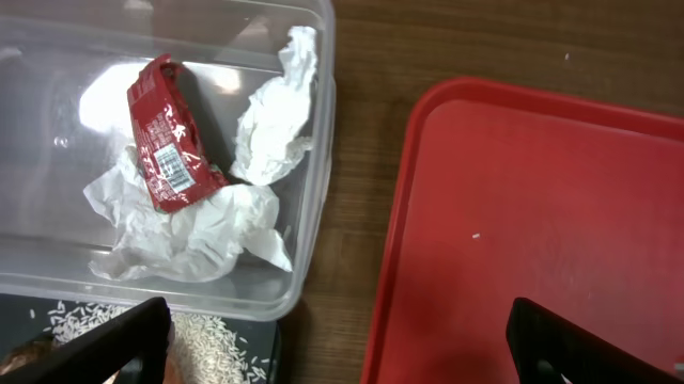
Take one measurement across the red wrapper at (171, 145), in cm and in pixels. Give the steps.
Physical size ≈ 10.6 cm
Endpoints: (142, 71), (194, 202)
Apparent size = √((194 − 142)² + (202 − 71)²) = 141 px
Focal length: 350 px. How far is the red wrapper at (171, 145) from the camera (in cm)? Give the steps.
Distance = focal length × physical size ÷ apparent size = 350 × 10.6 ÷ 141 = 26.3 cm
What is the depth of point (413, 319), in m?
0.28
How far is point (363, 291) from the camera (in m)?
0.28
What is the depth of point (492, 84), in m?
0.28
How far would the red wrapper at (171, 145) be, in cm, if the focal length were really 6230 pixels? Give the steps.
Distance = focal length × physical size ÷ apparent size = 6230 × 10.6 ÷ 141 = 468.4 cm
